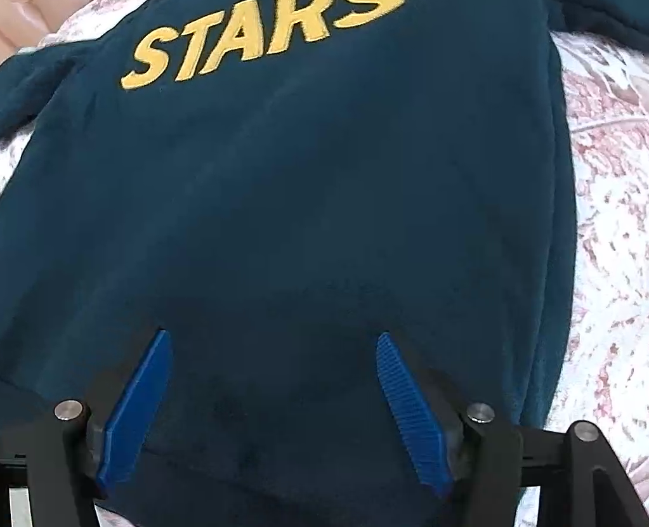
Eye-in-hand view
Which has the larger distance to the camera, the spot at pixel (415,441) or the navy sweatshirt at (278,187)? Answer: navy sweatshirt at (278,187)
Does the spot at pixel (566,83) or the hem at (278,510) sit farther from the camera? Answer: spot at pixel (566,83)
Length of the straight line joining the hem at (278,510) and the spot at pixel (295,198)? I need it in inches. Answer: 4.2
Is the spot at pixel (513,273) at less than 8 inches from the camera? (Y/N) Answer: Y
Compute the depth of the spot at pixel (290,259) in camera coordinates. I need it in inches. Answer: 5.2
depth of the spot at pixel (295,198)
I need it in inches. Answer: 5.5
